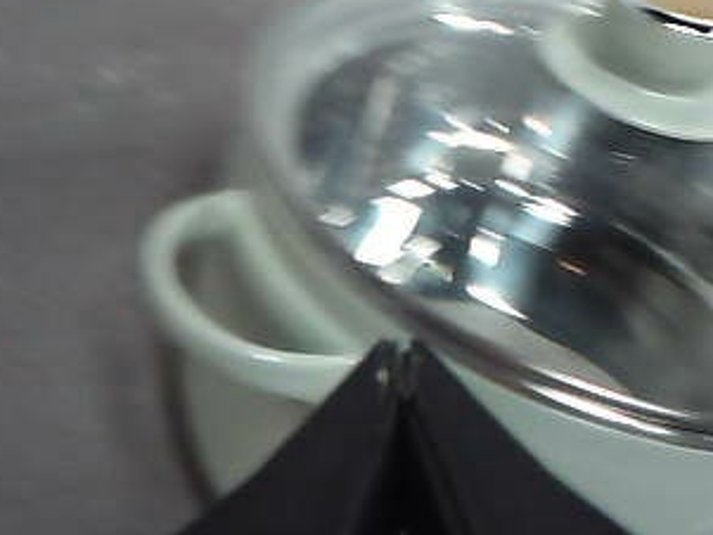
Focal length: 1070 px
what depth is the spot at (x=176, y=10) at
0.625 metres

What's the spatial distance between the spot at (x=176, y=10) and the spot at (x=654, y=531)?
0.459 metres

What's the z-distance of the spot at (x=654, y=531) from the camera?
0.258 metres

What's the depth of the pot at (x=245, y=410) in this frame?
0.311 metres

